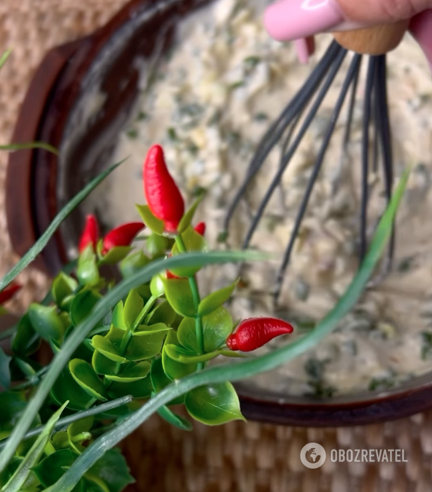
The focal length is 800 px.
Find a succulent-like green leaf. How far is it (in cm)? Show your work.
Pixel: (214, 404)
Edges: (185, 401), (239, 406)
Size in pixels = sqrt((239 - 185)^2 + (406 - 401)^2) = 54 px
True size: about 1.6 cm
Depth = focal length * true size / size in pixels = 800 * 1.6 / 54 = 23.7 cm
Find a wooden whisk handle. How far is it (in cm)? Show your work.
Pixel: (373, 38)
Edges: (339, 43), (404, 33)
Size in pixels = sqrt((404 - 339)^2 + (43 - 33)^2) = 66 px
True size: about 2.5 cm
Depth = focal length * true size / size in pixels = 800 * 2.5 / 66 = 30.3 cm
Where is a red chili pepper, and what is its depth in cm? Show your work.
Pixel: (162, 190)
Edges: (150, 148), (174, 231)
Size in pixels = sqrt((174 - 150)^2 + (231 - 148)^2) = 86 px
True size: about 2.5 cm
Depth = focal length * true size / size in pixels = 800 * 2.5 / 86 = 23.3 cm
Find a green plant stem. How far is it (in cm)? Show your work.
Pixel: (195, 304)
Edges: (179, 234), (203, 367)
Size in pixels = sqrt((203 - 179)^2 + (367 - 234)^2) = 135 px
True size: about 3.8 cm
Depth = focal length * true size / size in pixels = 800 * 3.8 / 135 = 22.5 cm
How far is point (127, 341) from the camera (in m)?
0.235
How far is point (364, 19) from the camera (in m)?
0.273
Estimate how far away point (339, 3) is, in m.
0.269
